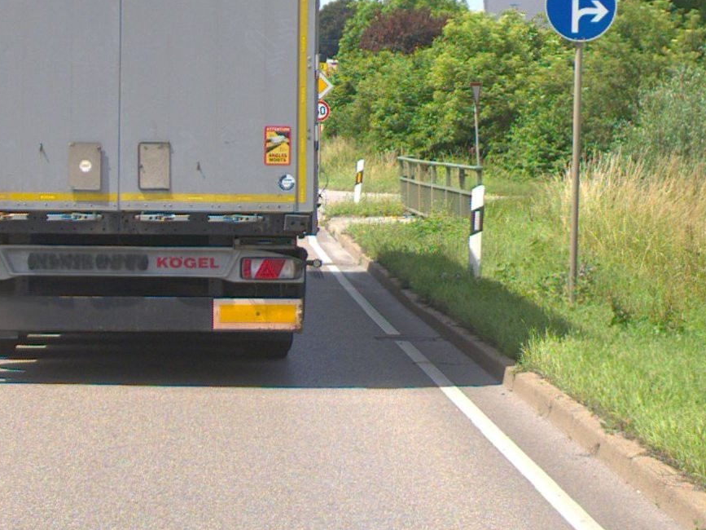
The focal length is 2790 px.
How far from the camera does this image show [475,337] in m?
22.7

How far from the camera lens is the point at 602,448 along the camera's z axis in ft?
47.5

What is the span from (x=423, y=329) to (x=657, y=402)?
1004cm

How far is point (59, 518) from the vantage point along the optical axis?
11558 millimetres

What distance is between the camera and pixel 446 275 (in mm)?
28396

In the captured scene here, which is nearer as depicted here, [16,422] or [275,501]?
[275,501]

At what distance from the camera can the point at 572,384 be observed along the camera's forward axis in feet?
55.4

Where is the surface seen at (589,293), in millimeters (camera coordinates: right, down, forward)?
(1966, 235, 23365)

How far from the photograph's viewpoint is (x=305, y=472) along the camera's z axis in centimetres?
1335

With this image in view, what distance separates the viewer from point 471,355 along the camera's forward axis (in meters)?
21.1

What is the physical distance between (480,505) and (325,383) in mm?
5918

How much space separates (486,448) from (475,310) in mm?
9414

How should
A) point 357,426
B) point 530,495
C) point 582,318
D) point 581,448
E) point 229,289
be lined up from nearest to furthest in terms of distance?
point 530,495
point 581,448
point 357,426
point 229,289
point 582,318

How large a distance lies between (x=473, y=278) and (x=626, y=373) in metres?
11.4

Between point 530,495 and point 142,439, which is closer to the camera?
point 530,495

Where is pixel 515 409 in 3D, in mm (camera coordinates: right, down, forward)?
(964, 857, 16688)

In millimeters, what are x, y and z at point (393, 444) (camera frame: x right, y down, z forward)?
(212, 943, 14764)

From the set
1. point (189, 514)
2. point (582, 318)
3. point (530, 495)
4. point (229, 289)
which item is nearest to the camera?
point (189, 514)

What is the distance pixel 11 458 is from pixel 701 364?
5063 millimetres

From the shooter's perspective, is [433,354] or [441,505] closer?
[441,505]

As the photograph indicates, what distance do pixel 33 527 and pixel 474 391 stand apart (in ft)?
22.3

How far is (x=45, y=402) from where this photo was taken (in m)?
16.7

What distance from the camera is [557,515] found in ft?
39.2
